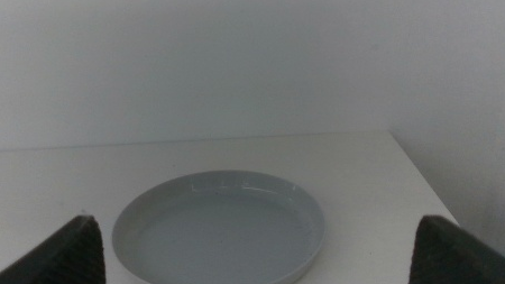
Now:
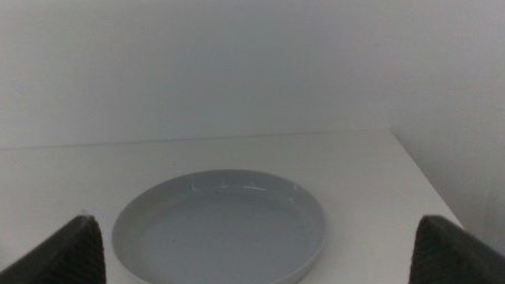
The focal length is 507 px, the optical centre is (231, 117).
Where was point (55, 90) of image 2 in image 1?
[54, 92]
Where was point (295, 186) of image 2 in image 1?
[294, 187]
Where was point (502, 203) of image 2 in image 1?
[501, 204]
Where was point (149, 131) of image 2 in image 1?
[149, 133]
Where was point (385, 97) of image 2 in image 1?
[384, 98]
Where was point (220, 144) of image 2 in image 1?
[219, 145]
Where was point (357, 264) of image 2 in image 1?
[356, 264]
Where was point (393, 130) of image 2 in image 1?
[392, 131]
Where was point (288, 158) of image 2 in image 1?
[288, 159]
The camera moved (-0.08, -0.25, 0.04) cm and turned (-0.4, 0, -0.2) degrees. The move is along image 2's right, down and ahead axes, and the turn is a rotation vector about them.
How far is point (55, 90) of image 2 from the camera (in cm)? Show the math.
In image 1: (54, 92)
Lens distortion: small
Without the rotation = (54, 92) rotated by (0.4, 0, 0.2) degrees = (54, 88)
Parallax in y = 88 − 90 = -2 px, too small to triangulate
Estimated depth ≈ 64.2 cm
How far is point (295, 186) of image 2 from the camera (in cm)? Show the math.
In image 1: (294, 187)
Lens distortion: small
Without the rotation = (294, 187) rotated by (0.4, 0, 0.2) degrees = (294, 184)
Parallax in y = 184 − 186 = -2 px, too small to triangulate
Estimated depth ≈ 49.2 cm
